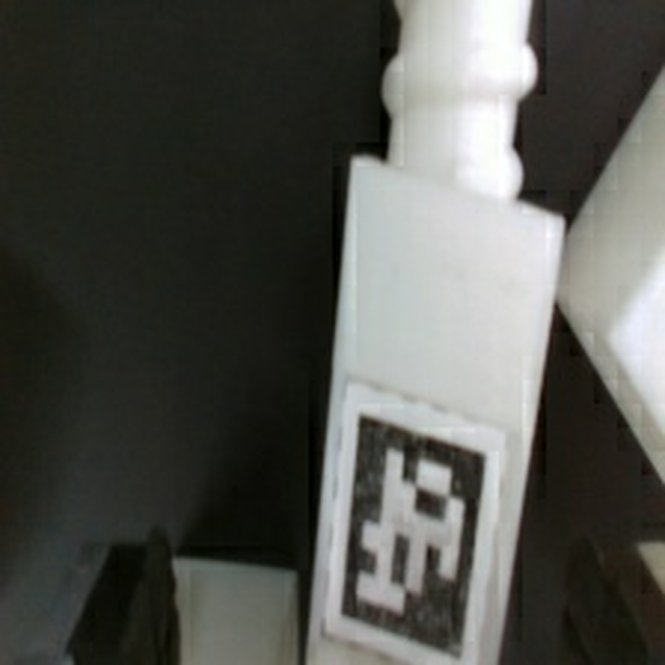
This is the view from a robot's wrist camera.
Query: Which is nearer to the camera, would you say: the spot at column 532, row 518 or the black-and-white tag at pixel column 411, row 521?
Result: the black-and-white tag at pixel column 411, row 521
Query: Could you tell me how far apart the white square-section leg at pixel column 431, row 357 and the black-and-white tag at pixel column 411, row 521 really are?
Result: 1.5 centimeters
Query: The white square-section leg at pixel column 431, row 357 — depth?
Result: 7.0 centimeters
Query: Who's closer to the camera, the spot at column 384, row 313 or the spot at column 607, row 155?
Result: the spot at column 384, row 313
